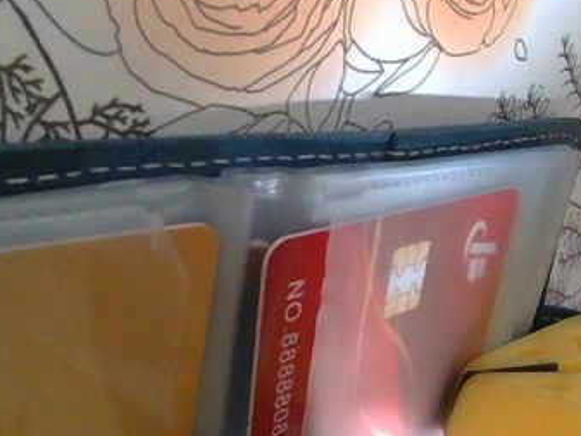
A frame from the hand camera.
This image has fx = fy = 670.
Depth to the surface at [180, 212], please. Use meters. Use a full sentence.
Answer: The depth of the surface at [180, 212] is 0.080 m.
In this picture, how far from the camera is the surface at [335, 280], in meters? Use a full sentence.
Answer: The camera sees the surface at [335, 280] at a depth of 0.092 m.
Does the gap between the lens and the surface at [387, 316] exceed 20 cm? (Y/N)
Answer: N
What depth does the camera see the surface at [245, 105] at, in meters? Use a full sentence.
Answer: The distance between the lens and the surface at [245, 105] is 0.082 m.
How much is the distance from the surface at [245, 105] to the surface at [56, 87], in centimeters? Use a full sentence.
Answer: The surface at [245, 105] and the surface at [56, 87] are 2.4 cm apart.
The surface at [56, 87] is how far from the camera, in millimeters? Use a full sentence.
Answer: The surface at [56, 87] lies at roughly 66 mm from the camera.
